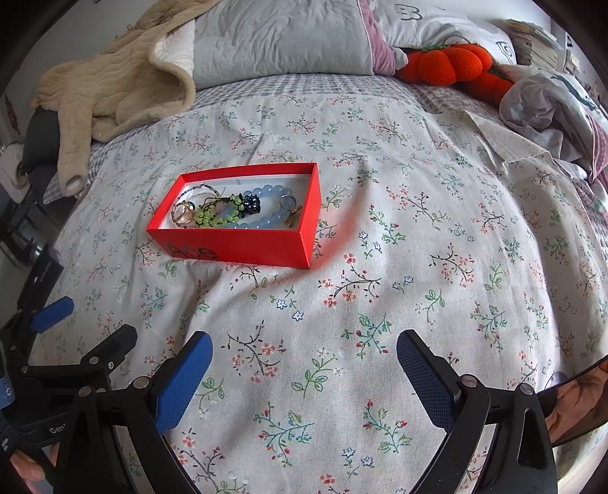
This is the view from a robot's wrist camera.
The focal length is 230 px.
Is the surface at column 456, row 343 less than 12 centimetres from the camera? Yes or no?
no

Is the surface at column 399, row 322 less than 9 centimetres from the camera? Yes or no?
no

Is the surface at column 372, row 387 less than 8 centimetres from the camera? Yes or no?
no

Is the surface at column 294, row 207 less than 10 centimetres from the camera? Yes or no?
no

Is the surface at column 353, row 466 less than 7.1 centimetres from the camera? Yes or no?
no

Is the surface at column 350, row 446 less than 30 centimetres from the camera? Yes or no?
yes

